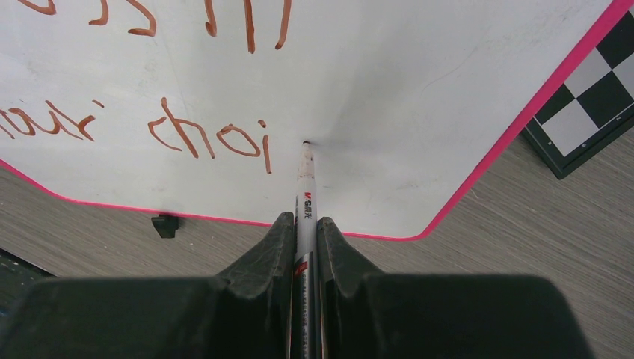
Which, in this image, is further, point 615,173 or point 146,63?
point 615,173

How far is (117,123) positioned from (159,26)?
88 millimetres

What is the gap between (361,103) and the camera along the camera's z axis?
0.490 feet

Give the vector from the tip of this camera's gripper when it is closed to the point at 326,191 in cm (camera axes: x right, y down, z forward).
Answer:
(1.2, -1.3, 7.9)

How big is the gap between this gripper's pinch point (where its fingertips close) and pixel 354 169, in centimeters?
6.3

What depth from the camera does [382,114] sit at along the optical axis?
0.505 feet

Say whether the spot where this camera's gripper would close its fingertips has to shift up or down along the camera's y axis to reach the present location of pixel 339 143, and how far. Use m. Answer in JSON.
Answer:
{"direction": "up", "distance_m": 0.040}

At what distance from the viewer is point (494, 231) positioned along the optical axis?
0.32m

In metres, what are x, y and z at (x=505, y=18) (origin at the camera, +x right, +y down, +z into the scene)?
(0.065, -0.056, 0.108)

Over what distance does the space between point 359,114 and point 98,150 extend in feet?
0.60

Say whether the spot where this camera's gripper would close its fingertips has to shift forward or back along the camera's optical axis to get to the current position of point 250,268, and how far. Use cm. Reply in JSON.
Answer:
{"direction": "back", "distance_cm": 6.4}

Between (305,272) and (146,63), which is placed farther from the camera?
(146,63)

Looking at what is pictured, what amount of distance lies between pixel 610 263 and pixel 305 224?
36.4cm

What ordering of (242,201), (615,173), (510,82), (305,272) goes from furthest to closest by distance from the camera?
(615,173) → (242,201) → (510,82) → (305,272)

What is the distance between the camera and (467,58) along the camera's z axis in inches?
4.82

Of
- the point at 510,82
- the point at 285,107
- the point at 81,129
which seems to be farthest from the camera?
the point at 81,129

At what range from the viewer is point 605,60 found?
0.898 ft

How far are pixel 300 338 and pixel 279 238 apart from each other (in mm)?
33

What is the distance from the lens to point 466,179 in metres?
0.19

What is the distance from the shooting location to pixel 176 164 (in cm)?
22.4

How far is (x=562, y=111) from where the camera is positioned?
0.921 ft

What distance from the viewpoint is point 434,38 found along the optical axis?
0.383 feet

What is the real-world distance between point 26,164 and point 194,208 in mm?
132

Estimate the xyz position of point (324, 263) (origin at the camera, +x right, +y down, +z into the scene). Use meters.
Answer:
(0.003, 0.022, 0.089)

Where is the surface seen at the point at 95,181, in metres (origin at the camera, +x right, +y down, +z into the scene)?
(-0.180, -0.002, 0.264)

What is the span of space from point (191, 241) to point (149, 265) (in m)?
0.06

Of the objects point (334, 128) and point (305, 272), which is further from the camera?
point (334, 128)
